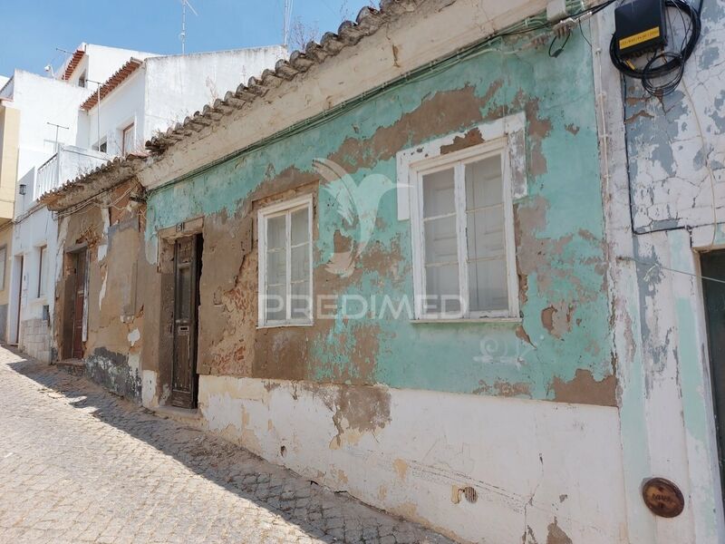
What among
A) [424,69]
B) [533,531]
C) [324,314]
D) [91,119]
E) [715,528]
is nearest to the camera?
[715,528]

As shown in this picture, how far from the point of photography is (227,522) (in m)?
4.12

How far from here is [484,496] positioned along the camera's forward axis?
3674 mm

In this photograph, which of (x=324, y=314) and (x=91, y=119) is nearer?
(x=324, y=314)

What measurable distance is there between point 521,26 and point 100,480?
5340 mm

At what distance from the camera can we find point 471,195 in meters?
4.00

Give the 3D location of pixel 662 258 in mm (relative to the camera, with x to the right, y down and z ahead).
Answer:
(1767, -78, 2996)

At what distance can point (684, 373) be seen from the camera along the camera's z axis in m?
2.87

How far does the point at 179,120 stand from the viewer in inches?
523

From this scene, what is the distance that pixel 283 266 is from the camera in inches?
227

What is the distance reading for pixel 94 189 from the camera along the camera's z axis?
30.8 feet

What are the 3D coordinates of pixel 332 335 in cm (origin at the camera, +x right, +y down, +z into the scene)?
(-29, 62, 492)

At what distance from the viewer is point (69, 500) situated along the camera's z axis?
4.29m

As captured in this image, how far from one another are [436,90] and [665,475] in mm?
3165

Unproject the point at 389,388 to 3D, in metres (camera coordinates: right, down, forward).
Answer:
(0.23, 1.00, 4.35)

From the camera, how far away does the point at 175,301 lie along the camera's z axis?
7.68m

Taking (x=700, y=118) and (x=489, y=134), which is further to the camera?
(x=489, y=134)

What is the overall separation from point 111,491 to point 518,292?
12.9ft

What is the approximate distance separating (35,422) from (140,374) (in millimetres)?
1514

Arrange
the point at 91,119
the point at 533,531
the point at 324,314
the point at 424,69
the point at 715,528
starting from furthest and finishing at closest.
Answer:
1. the point at 91,119
2. the point at 324,314
3. the point at 424,69
4. the point at 533,531
5. the point at 715,528

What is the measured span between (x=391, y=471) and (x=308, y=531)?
2.69 ft

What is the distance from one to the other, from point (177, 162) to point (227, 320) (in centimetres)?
257

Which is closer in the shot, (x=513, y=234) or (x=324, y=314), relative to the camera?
(x=513, y=234)
